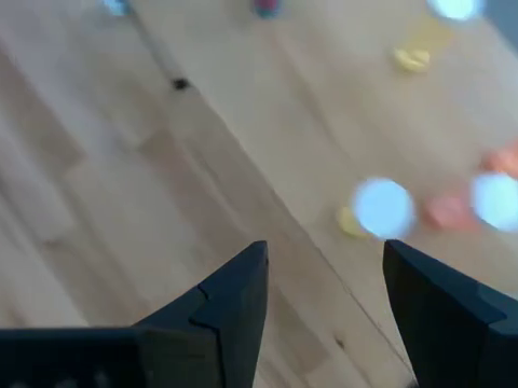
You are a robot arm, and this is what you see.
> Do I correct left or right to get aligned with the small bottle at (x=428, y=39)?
Right, no doubt.
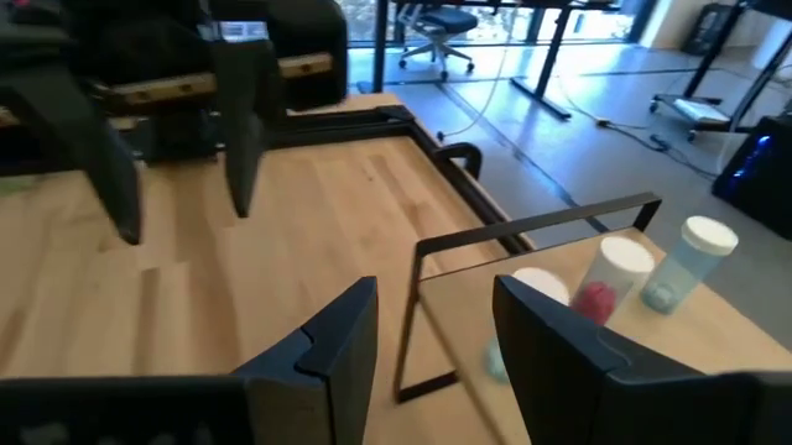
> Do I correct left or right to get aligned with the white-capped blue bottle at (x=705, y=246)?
Right, no doubt.
